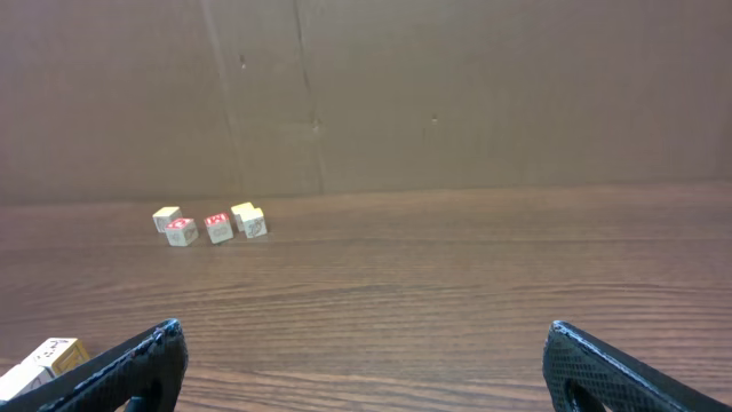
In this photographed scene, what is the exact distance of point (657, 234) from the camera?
0.438 meters

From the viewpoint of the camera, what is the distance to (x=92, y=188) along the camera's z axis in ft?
2.389

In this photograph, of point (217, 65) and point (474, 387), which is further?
point (217, 65)

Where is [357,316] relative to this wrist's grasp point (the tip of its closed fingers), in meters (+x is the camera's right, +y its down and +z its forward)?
(-0.005, 0.076, 0.273)

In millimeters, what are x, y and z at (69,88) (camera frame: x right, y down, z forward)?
(-513, -202, 642)

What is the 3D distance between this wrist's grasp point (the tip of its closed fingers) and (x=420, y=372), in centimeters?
23.5

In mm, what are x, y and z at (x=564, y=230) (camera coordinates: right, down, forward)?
(255, 33, 467)

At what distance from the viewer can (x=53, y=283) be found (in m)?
0.483

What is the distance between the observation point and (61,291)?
461 mm

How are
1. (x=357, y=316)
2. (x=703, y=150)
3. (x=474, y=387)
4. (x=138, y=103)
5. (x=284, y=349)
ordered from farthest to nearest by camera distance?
(x=138, y=103)
(x=703, y=150)
(x=357, y=316)
(x=284, y=349)
(x=474, y=387)

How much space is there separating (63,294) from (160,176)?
0.287 m

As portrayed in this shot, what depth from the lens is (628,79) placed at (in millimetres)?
504

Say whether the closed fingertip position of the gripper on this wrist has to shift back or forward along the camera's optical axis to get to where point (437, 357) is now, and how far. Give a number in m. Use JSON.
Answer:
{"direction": "forward", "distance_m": 0.218}

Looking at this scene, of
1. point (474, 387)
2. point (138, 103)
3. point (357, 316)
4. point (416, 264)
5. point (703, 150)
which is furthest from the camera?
point (138, 103)

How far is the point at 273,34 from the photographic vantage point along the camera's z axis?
0.551 meters

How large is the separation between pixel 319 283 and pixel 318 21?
0.372m

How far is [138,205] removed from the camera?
701mm

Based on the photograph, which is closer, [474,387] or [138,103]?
[474,387]

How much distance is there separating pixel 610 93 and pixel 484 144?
18.1 centimetres

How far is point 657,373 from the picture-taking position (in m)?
0.066

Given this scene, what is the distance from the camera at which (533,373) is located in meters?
0.289

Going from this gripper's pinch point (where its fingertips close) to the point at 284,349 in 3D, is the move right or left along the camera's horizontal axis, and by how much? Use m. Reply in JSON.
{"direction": "left", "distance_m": 0.072}

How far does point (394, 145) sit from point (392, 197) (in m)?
0.084

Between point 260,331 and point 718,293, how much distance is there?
0.435m

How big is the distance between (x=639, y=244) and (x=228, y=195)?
62.7cm

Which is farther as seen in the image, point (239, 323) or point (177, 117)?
point (177, 117)

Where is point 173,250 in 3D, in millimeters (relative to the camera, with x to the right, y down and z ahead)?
(-271, 65, 529)
